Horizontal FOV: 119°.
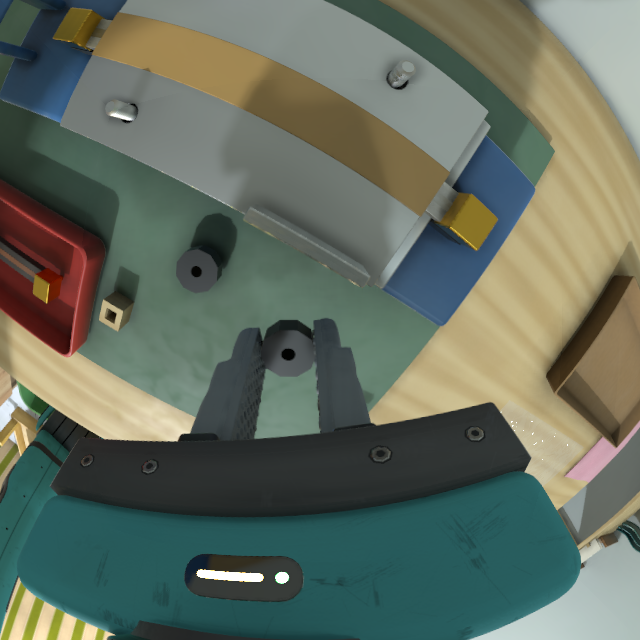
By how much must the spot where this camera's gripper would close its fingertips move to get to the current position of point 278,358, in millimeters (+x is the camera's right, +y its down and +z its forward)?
(-4, 7, -11)

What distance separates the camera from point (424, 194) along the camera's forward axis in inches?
3.94

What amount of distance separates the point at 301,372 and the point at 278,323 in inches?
1.01

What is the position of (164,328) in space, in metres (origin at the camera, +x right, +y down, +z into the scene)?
(-0.106, 0.006, 0.192)

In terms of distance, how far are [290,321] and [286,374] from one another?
2.5 centimetres

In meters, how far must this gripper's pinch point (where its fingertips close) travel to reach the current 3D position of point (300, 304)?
0.043

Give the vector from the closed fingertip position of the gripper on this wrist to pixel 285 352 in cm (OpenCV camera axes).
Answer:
(-0.1, 0.5, -0.5)

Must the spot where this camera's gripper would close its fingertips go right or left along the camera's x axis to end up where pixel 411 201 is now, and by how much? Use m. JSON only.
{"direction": "right", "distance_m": 0.048}

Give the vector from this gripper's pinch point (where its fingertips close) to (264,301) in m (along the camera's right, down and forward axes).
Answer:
(-0.019, -0.022, 0.036)

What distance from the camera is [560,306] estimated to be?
215 millimetres

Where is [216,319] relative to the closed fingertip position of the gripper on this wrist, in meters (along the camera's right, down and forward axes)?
(-0.052, -0.011, 0.040)

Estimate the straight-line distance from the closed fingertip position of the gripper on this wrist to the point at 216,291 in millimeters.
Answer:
65

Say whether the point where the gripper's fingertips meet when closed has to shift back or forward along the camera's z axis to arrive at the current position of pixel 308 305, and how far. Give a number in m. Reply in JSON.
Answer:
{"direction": "forward", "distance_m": 0.039}

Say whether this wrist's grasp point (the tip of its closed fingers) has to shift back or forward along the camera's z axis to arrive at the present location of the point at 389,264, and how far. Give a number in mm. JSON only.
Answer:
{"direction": "back", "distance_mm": 32}

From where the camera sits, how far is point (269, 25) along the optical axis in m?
0.071

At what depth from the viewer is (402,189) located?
3.91 inches

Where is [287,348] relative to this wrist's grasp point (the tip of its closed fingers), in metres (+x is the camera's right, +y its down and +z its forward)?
(-0.001, 0.004, -0.001)

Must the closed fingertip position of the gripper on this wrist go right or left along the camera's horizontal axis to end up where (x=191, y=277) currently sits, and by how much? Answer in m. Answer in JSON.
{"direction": "left", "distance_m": 0.057}

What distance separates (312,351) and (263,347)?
22 mm

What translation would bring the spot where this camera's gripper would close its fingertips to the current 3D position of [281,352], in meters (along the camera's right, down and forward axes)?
(-0.003, 0.005, -0.010)
